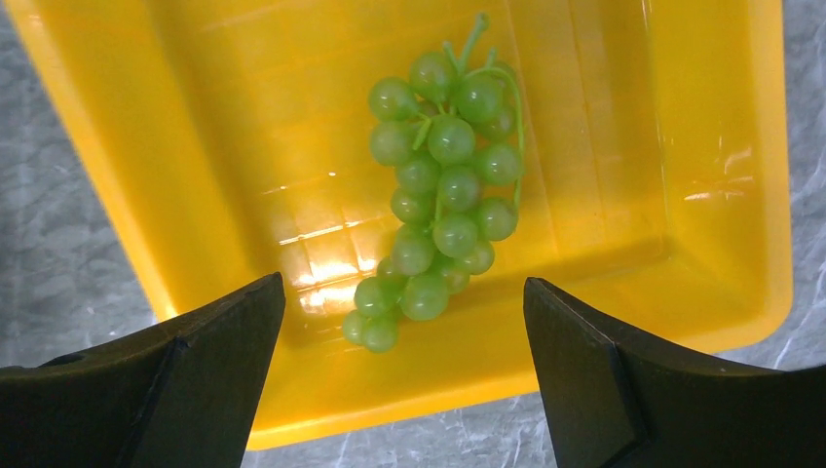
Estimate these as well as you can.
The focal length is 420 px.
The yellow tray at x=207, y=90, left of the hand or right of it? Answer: Left
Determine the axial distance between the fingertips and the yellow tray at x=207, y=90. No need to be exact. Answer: 10 centimetres
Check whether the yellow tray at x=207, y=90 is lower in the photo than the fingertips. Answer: No
